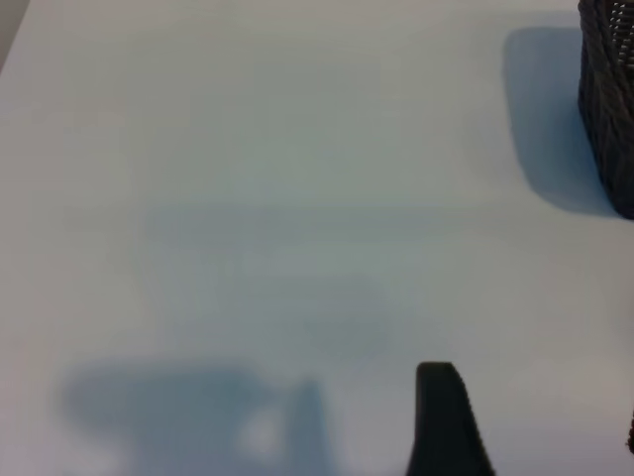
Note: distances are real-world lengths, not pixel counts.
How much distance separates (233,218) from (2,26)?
0.249 metres

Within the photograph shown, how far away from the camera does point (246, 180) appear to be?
1.049ft

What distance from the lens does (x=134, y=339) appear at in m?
0.265

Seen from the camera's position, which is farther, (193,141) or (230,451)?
(193,141)

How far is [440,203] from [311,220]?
0.263 feet

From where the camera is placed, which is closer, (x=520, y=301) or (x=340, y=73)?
(x=520, y=301)

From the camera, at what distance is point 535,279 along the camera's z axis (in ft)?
0.948

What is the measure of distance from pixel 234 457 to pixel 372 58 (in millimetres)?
284

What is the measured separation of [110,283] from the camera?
0.924 feet

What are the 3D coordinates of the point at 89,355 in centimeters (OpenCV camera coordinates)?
(-11.8, 6.6, 26.1)

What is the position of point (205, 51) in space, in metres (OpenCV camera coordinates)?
(-0.087, -0.129, 0.381)

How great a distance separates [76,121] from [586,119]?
13.33 inches

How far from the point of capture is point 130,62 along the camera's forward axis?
14.65 inches

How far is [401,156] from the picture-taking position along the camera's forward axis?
13.15 inches

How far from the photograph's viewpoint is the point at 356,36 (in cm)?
39.5

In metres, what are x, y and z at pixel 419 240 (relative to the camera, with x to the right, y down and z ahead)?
(0.056, 0.009, 0.301)

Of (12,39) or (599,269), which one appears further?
(12,39)

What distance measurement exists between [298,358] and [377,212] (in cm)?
10.0

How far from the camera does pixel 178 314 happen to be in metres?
0.273

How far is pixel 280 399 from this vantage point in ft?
0.825
